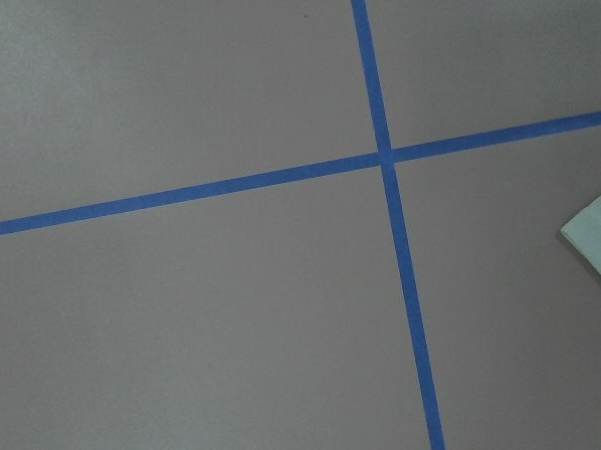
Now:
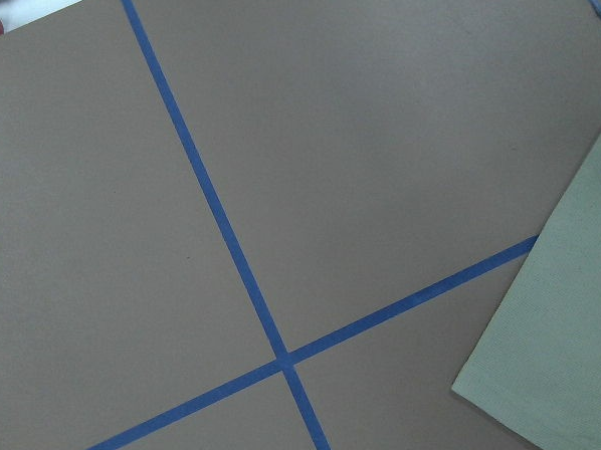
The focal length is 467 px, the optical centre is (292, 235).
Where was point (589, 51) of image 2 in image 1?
out of view
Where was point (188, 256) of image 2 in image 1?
[306, 16]
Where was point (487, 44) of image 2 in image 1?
out of view
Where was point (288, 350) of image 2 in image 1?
[393, 146]
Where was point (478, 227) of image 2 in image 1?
out of view
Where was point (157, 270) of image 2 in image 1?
[268, 24]
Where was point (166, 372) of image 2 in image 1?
[256, 136]
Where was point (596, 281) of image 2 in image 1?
out of view
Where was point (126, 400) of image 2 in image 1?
[208, 155]
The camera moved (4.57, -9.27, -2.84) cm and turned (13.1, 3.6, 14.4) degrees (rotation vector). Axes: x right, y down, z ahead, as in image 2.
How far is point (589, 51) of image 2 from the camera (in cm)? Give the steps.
Same point in image 1: out of view, so can't triangulate
Depth by eye ≈ 42.5 cm
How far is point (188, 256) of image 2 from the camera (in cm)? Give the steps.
Same point in image 1: (306, 16)
Lens distortion: small
Corrected for the turn = (306, 16) rotated by (-13.1, -3.6, -14.4) degrees = (239, 141)
Shift in y = 141 - 256 = -115 px
Pixels from centre = 141 - 235 = -94 px
Depth = (focal length * move down - pixels from centre * move ahead) / shift = (467 * (-9.27) - (-94) * (-2.84)) / (-115) = (-4329.09 - 266.96) / (-115) = -4596.05 / (-115) = 40.0 cm
